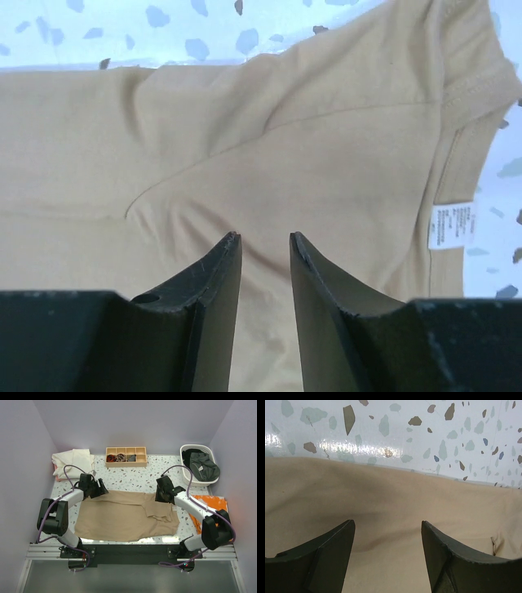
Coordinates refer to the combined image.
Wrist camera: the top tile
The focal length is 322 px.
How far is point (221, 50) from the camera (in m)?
0.197
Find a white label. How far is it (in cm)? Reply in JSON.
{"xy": [450, 225], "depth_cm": 21.5}
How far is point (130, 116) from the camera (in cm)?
21.3
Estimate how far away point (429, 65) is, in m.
0.189
